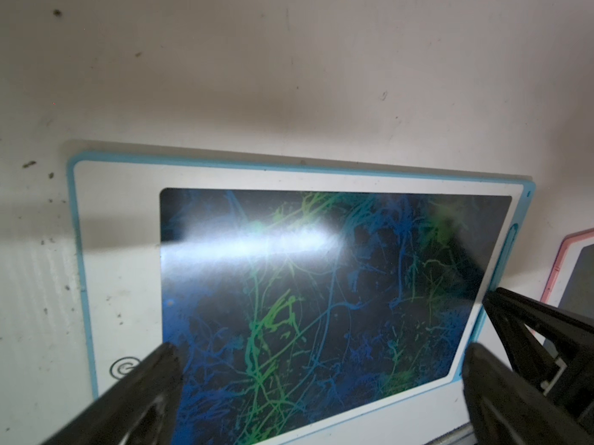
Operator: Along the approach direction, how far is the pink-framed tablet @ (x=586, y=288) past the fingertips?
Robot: 195 mm
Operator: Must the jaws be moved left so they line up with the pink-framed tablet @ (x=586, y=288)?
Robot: No
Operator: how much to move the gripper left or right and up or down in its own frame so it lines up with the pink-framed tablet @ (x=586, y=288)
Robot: 316 mm to the right, then 158 mm down
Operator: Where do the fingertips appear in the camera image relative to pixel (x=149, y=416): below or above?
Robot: Above
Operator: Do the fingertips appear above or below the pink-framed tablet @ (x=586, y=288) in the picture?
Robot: Below
